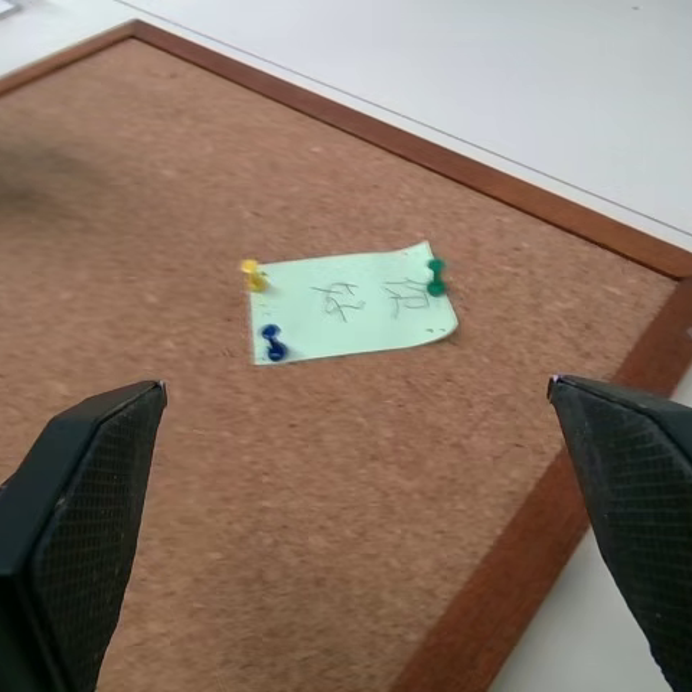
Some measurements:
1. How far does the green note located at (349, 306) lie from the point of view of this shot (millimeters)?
around 216 mm
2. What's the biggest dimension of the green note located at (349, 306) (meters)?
around 0.077 m
